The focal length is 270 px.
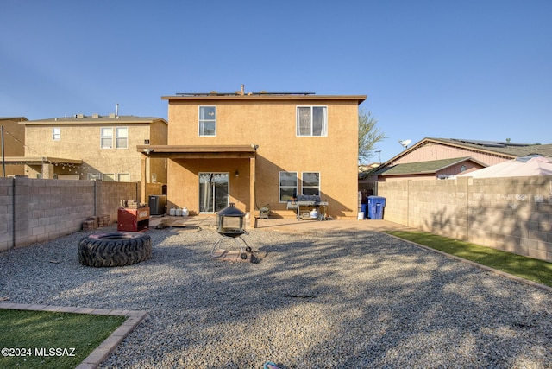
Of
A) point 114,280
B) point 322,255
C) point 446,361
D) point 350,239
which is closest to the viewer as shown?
point 446,361

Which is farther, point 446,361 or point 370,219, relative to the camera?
point 370,219

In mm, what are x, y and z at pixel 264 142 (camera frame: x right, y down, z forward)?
(-611, -2217, 14094)

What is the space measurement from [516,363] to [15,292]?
6488 mm

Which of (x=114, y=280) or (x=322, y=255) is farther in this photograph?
(x=322, y=255)

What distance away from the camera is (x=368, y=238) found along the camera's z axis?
30.1 feet

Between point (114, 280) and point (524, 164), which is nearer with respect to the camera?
point (114, 280)

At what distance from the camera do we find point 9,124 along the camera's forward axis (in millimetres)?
22078

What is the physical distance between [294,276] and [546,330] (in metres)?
3.49

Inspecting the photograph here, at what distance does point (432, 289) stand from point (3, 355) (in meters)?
5.54

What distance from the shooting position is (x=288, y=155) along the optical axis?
14047 millimetres

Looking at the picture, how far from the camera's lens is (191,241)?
8.42m

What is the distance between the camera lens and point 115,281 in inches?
188

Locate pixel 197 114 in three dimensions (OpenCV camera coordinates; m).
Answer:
(-4.15, -3.71, 14.27)

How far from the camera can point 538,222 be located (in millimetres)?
6348

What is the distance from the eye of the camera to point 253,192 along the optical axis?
1097 cm

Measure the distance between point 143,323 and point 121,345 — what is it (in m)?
0.48

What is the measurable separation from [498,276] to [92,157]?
22351mm

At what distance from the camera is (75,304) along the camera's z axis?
374cm

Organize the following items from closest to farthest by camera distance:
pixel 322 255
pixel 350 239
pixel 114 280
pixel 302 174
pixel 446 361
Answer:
1. pixel 446 361
2. pixel 114 280
3. pixel 322 255
4. pixel 350 239
5. pixel 302 174

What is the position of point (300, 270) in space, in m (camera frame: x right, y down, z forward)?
(0.52, 1.79, 5.63)

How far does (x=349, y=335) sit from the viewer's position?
3.04 meters

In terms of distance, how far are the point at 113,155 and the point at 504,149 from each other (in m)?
27.3
